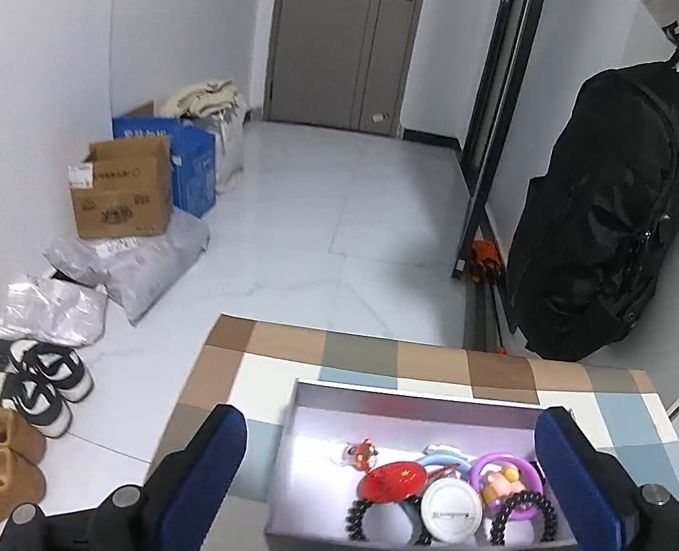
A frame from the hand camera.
**Question:** Tell me how far it is between the black backpack at (607, 214) and the white round badge at (451, 506). Roughly is fine.
**Answer:** That's roughly 16 in.

**Question:** The red oval pendant at (393, 480) or the black backpack at (607, 214): which one is nearer the camera?
**Answer:** I'd say the red oval pendant.

**Question:** How far is pixel (348, 343) from where the picture was taken? Roughly is fine.
**Answer:** Looks like 14 in.

**Question:** What's the distance to the white round badge at (451, 506) from the camera position? Roughly is fine.
**Answer:** Roughly 8 in.

**Question:** How far away does pixel (494, 17) sit from the point where this was shot? Roughly is fine.
**Answer:** Roughly 73 in from the viewpoint.

**Question:** Say which is nearer to the lens: pixel (262, 542) or pixel (142, 252).
**Answer:** Pixel (262, 542), I think.

